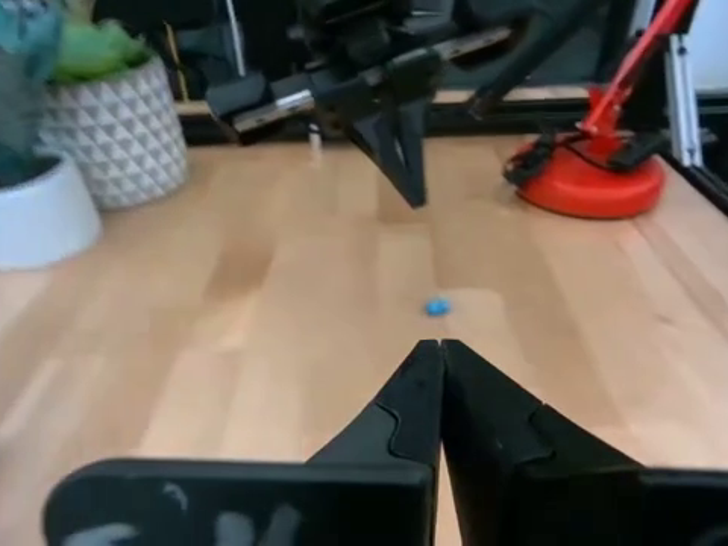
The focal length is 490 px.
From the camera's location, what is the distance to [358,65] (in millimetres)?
275

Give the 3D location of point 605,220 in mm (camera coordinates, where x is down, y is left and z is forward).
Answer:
(-50, -231, 460)

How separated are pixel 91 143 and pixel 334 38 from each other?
0.312 m

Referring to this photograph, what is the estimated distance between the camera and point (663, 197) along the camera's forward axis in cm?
49.0

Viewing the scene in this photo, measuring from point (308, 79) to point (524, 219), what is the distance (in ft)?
0.888

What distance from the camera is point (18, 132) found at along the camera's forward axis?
40.6cm

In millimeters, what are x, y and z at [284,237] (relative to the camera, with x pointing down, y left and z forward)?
(-33, 74, 463)

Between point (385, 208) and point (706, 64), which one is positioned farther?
point (706, 64)

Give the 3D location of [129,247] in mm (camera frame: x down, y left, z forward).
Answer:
(-23, 217, 461)

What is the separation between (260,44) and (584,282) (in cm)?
75.2

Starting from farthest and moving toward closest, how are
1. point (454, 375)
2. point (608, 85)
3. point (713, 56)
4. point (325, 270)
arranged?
1. point (713, 56)
2. point (608, 85)
3. point (325, 270)
4. point (454, 375)

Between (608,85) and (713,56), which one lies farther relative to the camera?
(713,56)

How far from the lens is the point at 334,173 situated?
566 mm

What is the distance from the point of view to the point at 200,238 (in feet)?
1.541

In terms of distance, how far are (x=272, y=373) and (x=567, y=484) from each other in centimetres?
30.1

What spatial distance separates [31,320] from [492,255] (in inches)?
14.78

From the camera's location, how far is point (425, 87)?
27.8 centimetres

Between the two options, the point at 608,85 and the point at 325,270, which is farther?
the point at 608,85

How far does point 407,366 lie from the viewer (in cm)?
8.6

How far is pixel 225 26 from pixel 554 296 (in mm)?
767

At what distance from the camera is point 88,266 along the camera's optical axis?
0.441m

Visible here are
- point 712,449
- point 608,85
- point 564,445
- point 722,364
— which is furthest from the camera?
point 608,85

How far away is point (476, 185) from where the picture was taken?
0.529 m
